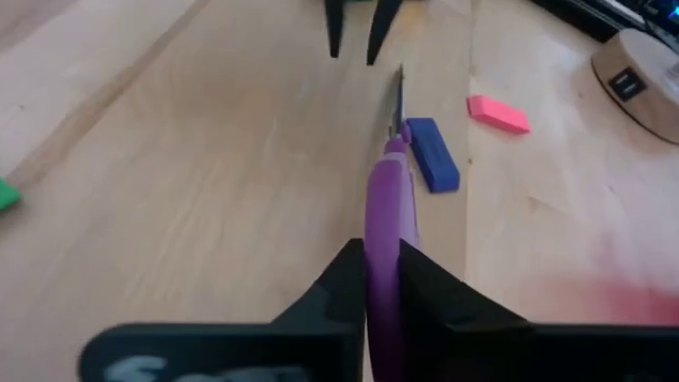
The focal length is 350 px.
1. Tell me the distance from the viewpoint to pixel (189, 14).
20.0 cm
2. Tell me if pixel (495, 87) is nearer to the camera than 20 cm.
nope
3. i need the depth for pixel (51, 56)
15.6 cm
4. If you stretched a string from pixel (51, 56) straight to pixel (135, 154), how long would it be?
6.3 cm
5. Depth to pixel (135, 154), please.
14.7 cm
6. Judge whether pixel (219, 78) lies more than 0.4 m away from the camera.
nope
